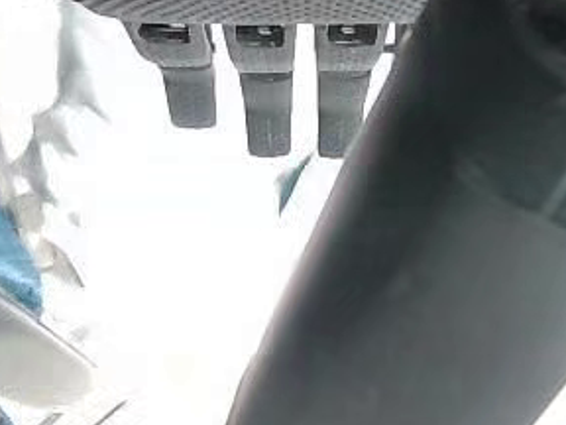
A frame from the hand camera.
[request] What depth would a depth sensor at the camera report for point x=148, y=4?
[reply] 9.6 cm
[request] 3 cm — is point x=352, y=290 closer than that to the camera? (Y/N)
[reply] N
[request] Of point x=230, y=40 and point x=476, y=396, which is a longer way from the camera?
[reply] Point x=230, y=40
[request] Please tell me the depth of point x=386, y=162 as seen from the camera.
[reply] 6.6 cm
